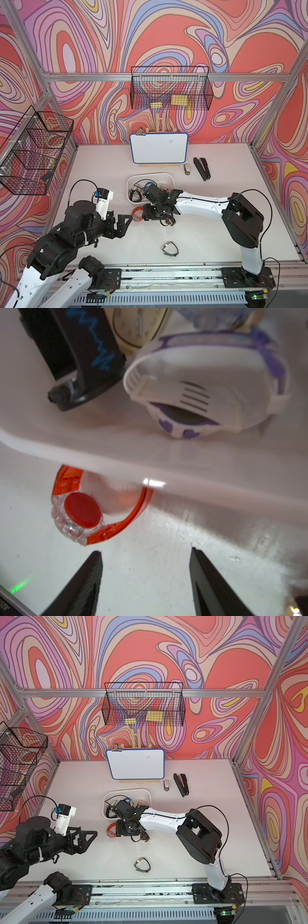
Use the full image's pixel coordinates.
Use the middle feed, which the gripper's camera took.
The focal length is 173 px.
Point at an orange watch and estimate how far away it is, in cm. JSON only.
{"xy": [81, 513], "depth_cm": 12.5}
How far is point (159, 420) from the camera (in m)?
0.086
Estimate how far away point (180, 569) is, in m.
0.130
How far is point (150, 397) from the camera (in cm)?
8.2
